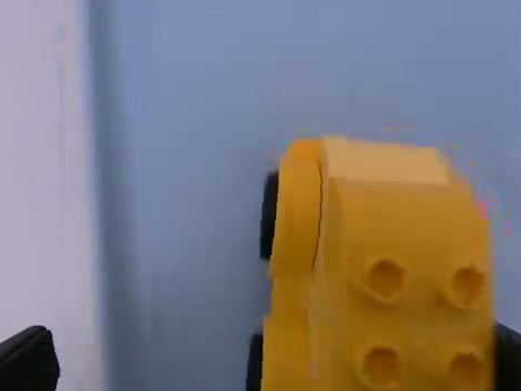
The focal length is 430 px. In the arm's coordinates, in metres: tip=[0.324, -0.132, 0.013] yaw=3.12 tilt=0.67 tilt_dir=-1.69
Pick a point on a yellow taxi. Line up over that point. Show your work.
Yellow taxi: pixel (391, 339)
Spot straight below the gripper: (251, 325)
Gap right in the image ≈ 0.022 m
Gap up in the image ≈ 0.003 m
Image right, in the arm's axes = (cos(yaw), sin(yaw)) = (cos(3.12), sin(3.12)) = (-1.000, 0.022)
Image up, in the arm's axes = (-sin(yaw), cos(yaw)) = (-0.022, -1.000)
Move = gap right × image right + gap up × image up = 0.022 × (-1.000, 0.022) + 0.003 × (-0.022, -1.000) = (-0.022, -0.003) m
New position = tip + move = (0.324, -0.132) + (-0.022, -0.003) = (0.302, -0.135) m
Length of the move = √((-0.022)² + (-0.003)²) = 0.022 m
Lined up already (within 0.02 m)? 0.022 ≥ 0.02, so no
